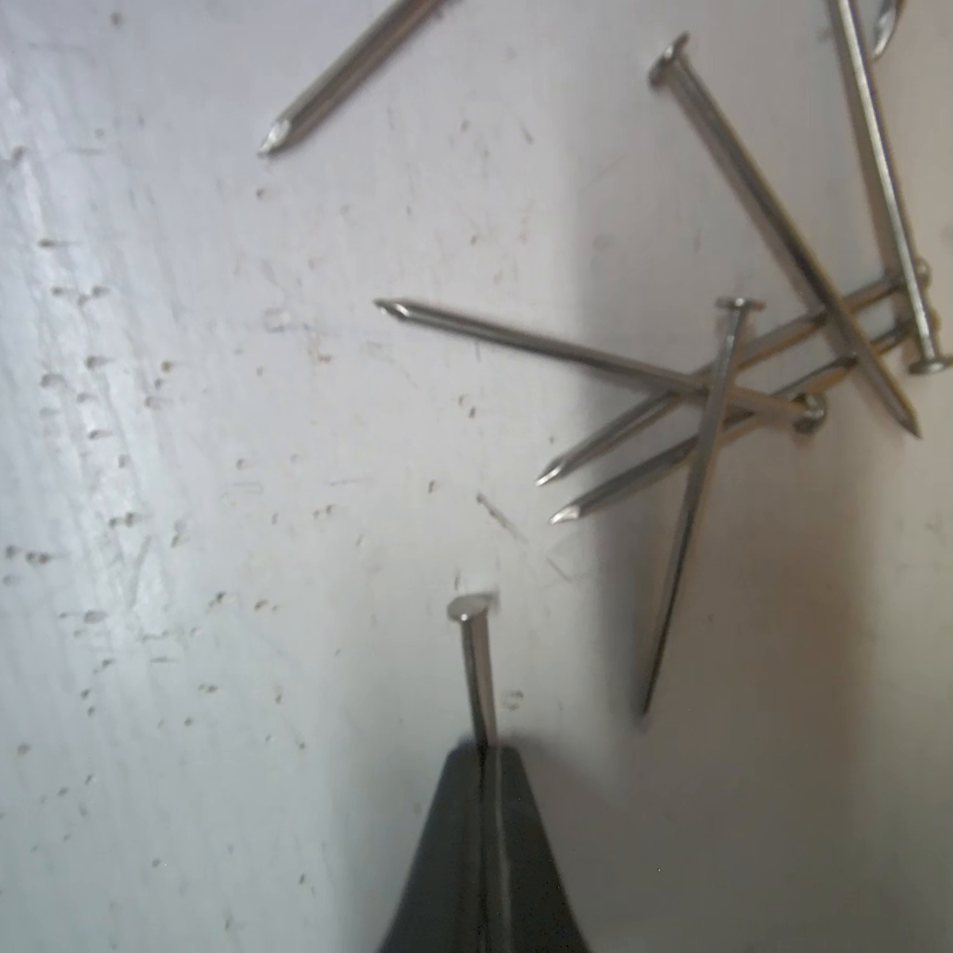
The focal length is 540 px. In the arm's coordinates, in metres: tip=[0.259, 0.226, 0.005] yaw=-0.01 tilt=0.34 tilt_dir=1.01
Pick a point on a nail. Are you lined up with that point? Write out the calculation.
Nail: pixel (674, 71)
Where the gripper would land: (480, 776)
Gap right in the picture ≈ 0.029 m
Gap up in the picture ≈ 0.107 m
Picture right, in the arm's axes = (cos(yaw), sin(yaw)) = (cos(-0.01), sin(-0.01)) = (1.000, -0.010)
Picture up, in the arm's axes = (-sin(yaw), cos(yaw)) = (0.010, 1.000)
Move = gap right × picture right + gap up × picture up = 0.029 × (1.000, -0.010) + 0.107 × (0.010, 1.000) = (0.030, 0.107) m
Target = tip + move = (0.259, 0.226) + (0.030, 0.107) = (0.289, 0.333) m
Length of the move = √(0.030² + 0.107²) = 0.111 m
Lined up (within 0.02 m)? 0.111 ≥ 0.02, so no
